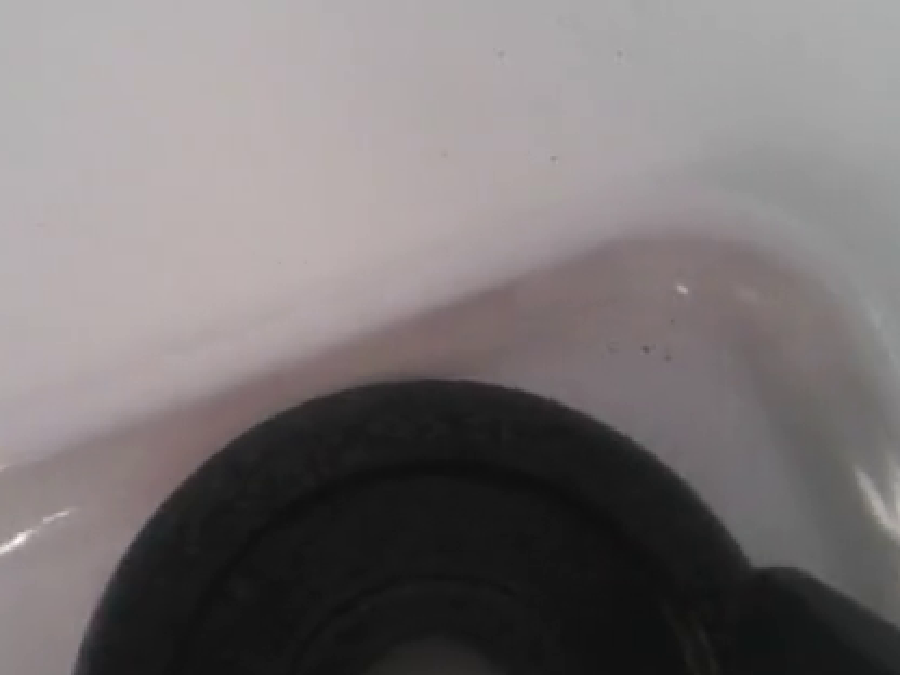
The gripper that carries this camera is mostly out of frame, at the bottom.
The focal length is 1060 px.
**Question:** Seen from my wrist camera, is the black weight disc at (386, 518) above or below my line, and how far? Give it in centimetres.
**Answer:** Up 0.6 centimeters.

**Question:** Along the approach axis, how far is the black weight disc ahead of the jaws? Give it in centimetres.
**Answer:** 1.9 centimeters.

